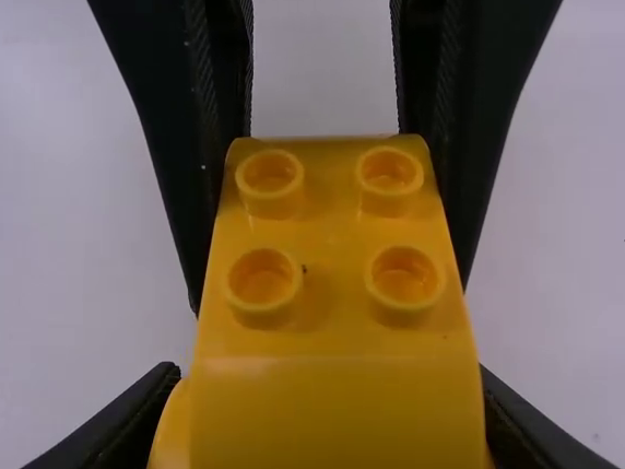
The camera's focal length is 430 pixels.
Please give distance of the spot at pixel (67, 425) from the spot at pixel (131, 400).
a. 0.021m
b. 0.041m
-> b
Tell me which of the spot at pixel (131, 400) and the spot at pixel (577, 142) sits nearer to the lens.
a. the spot at pixel (577, 142)
b. the spot at pixel (131, 400)
-> b
Guess how far the spot at pixel (278, 188) is from the lens.
a. 0.071m
b. 0.135m
c. 0.037m
d. 0.019m
-> a
Distance from camera: which is greater, the spot at pixel (94, 238) or the spot at pixel (67, 425)?
a. the spot at pixel (94, 238)
b. the spot at pixel (67, 425)
-> a
Along the viewing direction, how far away is the spot at pixel (620, 288)?
a. 0.478m
b. 0.200m
c. 0.129m
d. 0.309m
-> c
How far apart are the spot at pixel (577, 142) and the spot at pixel (278, 188) in real space, point to point?
a. 0.294m
b. 0.104m
c. 0.147m
d. 0.208m
-> c
For this image, determine the depth of the spot at pixel (25, 188).
a. 0.209m
b. 0.089m
c. 0.136m
d. 0.320m
-> c
